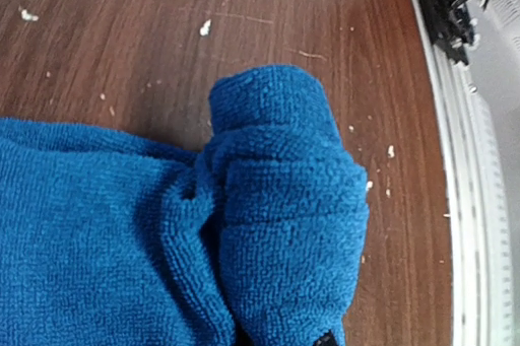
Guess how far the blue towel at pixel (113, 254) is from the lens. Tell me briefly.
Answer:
Estimated at 7.8 cm.
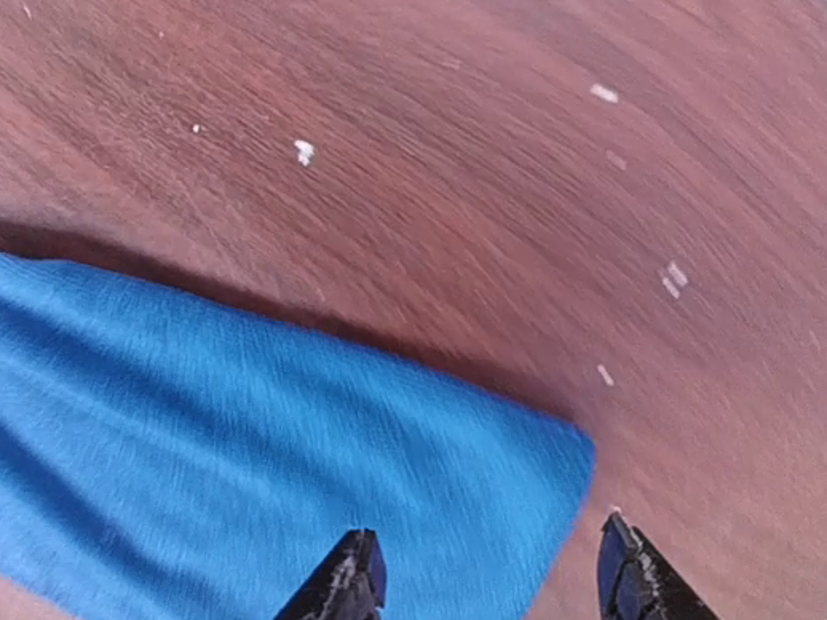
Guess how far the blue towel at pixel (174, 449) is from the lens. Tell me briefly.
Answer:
Estimated at 13.4 cm.
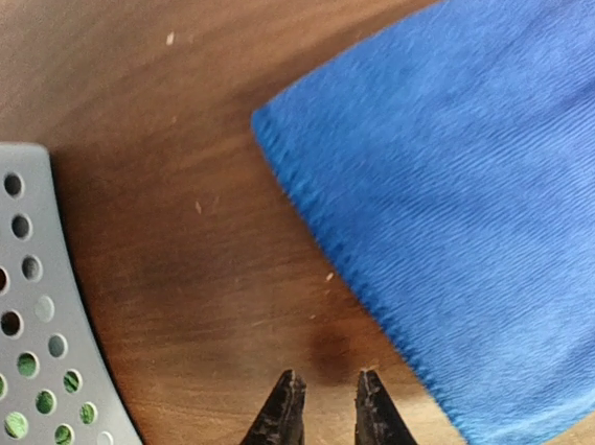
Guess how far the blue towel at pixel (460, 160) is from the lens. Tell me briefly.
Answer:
Estimated at 8.5 cm.
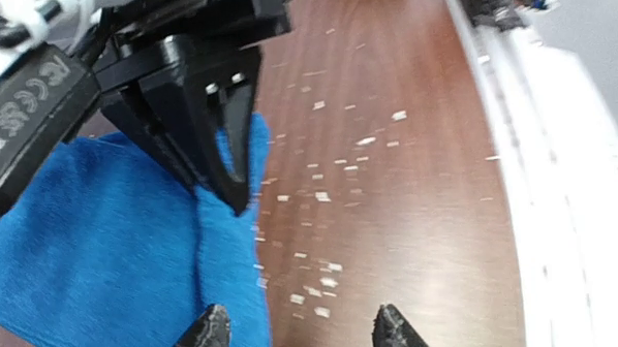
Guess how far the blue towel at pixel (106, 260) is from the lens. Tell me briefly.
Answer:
Estimated at 15.5 cm.
